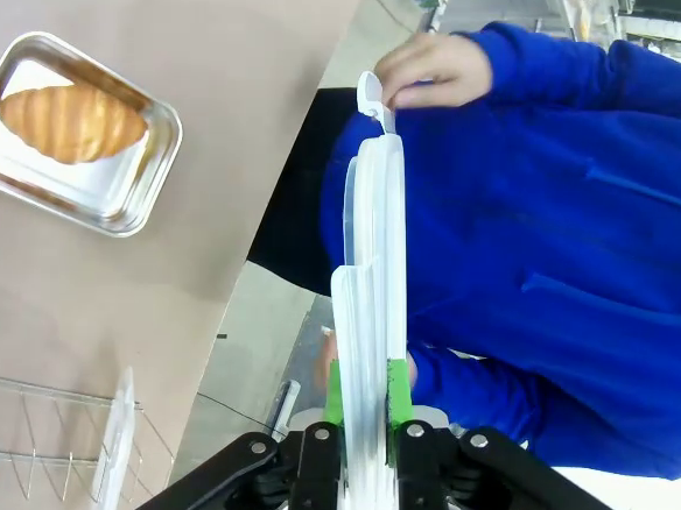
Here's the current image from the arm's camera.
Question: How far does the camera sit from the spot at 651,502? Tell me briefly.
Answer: Depth: 165.7 cm.

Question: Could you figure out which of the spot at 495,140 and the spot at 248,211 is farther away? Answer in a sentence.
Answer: The spot at 248,211 is the more distant one.

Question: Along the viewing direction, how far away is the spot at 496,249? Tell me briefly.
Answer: Maybe 39.7 cm.

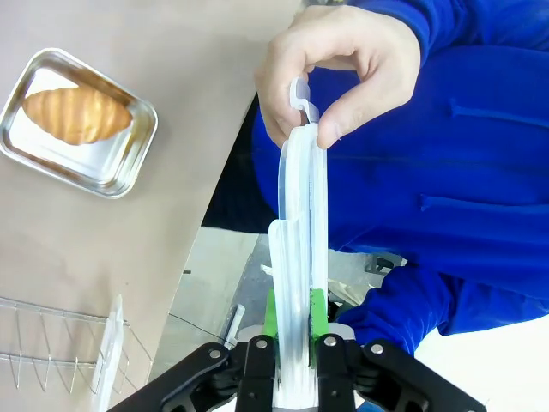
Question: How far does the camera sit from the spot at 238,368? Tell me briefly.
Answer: Depth: 10.1 cm.

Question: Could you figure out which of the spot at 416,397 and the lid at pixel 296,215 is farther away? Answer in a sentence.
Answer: The lid at pixel 296,215 is the more distant one.

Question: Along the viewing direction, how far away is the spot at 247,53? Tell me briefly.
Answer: Maybe 49.4 cm.

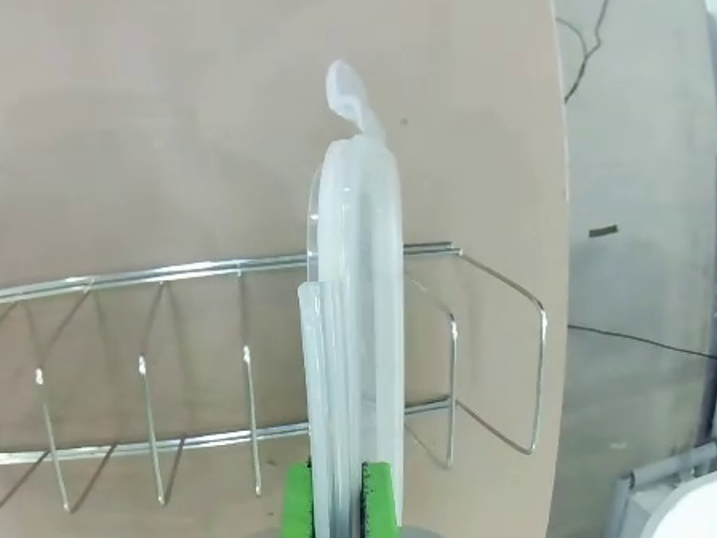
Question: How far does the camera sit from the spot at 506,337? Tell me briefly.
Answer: Depth: 32.0 cm.

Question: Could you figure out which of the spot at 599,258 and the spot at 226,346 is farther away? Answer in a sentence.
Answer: The spot at 599,258 is the more distant one.

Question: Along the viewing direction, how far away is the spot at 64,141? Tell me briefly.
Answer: Maybe 25.2 cm.

